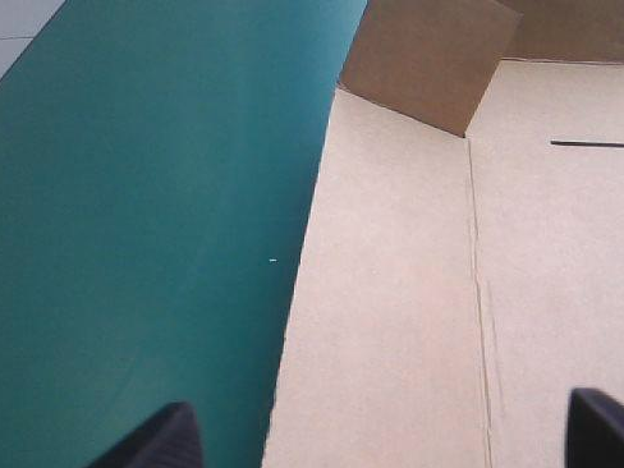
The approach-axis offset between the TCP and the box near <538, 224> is 265 mm.
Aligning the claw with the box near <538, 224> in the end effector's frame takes 99 mm to the right and 34 mm down.
